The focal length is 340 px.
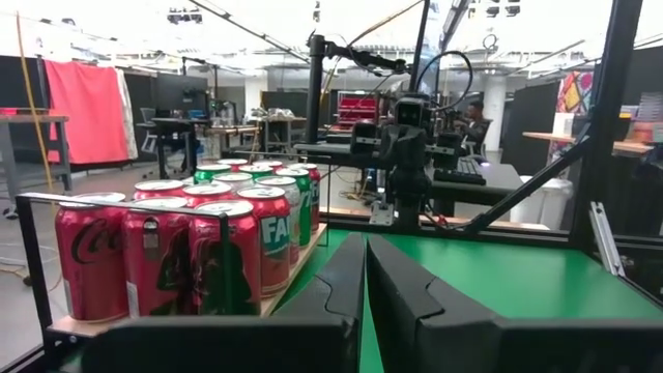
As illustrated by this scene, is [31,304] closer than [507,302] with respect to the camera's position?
No

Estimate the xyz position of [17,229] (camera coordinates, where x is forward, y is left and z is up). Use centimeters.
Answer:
(270.8, 259.0, -32.9)

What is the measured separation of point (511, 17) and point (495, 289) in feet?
16.158

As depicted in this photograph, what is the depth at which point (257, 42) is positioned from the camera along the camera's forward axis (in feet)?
16.207

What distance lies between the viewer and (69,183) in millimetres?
3665

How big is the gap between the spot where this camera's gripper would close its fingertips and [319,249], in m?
0.637

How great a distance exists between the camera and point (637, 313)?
504 mm

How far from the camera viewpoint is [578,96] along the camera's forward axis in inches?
139.02

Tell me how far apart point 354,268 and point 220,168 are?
0.530 meters

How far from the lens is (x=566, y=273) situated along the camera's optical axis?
2.079 feet

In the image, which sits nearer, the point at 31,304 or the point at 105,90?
the point at 31,304

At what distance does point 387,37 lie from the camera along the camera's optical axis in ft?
14.551

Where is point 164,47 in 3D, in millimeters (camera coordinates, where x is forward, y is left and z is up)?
(5051, 2585, 2159)

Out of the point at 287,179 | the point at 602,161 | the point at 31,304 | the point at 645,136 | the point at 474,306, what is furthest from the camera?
the point at 645,136

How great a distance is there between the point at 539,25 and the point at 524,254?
4791 millimetres

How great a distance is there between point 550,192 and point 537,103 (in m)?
1.922

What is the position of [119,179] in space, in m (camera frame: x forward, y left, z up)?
(4.148, 2.678, 0.117)

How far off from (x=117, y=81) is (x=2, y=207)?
2602 mm

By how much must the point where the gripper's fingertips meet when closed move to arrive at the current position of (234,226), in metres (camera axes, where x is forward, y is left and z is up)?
(0.204, 0.103, -0.016)

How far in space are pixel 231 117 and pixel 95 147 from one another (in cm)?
194.8

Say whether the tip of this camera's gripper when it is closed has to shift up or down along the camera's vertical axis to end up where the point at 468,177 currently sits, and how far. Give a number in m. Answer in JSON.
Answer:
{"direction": "up", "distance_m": 0.057}

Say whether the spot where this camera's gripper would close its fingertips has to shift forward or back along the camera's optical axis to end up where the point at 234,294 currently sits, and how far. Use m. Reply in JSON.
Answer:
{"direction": "forward", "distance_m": 0.213}

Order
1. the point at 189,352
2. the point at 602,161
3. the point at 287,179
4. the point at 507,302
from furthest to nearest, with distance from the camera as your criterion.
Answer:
the point at 602,161 > the point at 507,302 > the point at 287,179 > the point at 189,352

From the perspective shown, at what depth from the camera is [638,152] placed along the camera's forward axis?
95.46 inches

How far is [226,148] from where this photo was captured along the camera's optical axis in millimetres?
4516

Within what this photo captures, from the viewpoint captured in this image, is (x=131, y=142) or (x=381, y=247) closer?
(x=381, y=247)

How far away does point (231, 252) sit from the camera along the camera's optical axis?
1.018 feet
